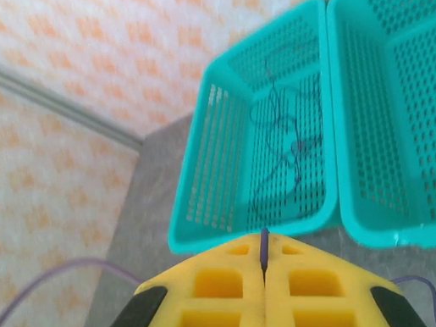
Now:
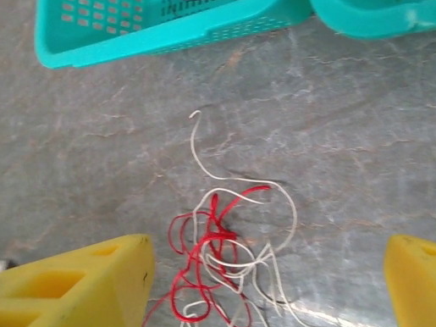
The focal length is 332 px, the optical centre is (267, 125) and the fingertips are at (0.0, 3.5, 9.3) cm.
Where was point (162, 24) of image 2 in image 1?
[250, 230]
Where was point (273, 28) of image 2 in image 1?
[326, 229]
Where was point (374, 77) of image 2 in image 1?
[401, 267]
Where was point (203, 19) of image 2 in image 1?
[282, 230]
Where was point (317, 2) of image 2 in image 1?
[346, 223]
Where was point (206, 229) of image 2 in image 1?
out of view
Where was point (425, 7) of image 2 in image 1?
[403, 232]
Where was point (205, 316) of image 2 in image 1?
out of view
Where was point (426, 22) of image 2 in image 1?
[404, 240]
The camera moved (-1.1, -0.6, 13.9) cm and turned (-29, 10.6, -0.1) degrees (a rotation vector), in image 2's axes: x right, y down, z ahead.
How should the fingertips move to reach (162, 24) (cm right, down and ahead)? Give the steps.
In image 1: (250, 230)
Lens distortion: small
With the camera's turn undone = (250, 230) rotated by (29, -10.6, 0.1) degrees = (187, 58)
Shift in y = 58 - 24 = 34 px
Pixels from centre = 58 - 125 = -67 px
Depth = (focal length * move down - pixels from centre * move ahead) / shift = (332 * (-0.6) - (-67) * 13.9) / 34 = (-199.2 - (-931.3)) / 34 = 732.1 / 34 = 21.5 cm
Right of the camera = (x - centre x) * depth / focal length = (162 - 267) * 21.5 / 332 = -6.8 cm
Down from the camera = (y - centre y) * depth / focal length = (24 - 125) * 21.5 / 332 = -6.5 cm
From the fingertips = (right, down, depth) - fingertips = (-6.8, -6.5, 21.5) - (0.0, 3.5, 9.3) = (-6.8, -10.0, 12.2) cm
Between the fingers? no
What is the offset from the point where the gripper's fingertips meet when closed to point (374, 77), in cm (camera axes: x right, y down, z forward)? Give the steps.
In image 1: (401, 267)
Lens distortion: small
With the camera's turn undone = (401, 267) rotated by (29, -10.6, 0.1) degrees = (326, 88)
Shift in x = 326 - 374 = -48 px
Pixels from centre = 326 - 267 = 59 px
Depth = (focal length * move right - pixels from centre * move ahead) / shift = (332 * (-1.1) - 59 * 13.9) / (-48) = (-365.2 - 820.1) / (-48) = -1185.3 / (-48) = 24.7 cm
Right of the camera = (x - centre x) * depth / focal length = (374 - 267) * 24.7 / 332 = 8.0 cm
Down from the camera = (y - centre y) * depth / focal length = (77 - 125) * 24.7 / 332 = -3.6 cm
From the fingertips = (right, down, depth) - fingertips = (8.0, -3.6, 24.7) - (0.0, 3.5, 9.3) = (8.0, -7.1, 15.4) cm
Between the fingers? no
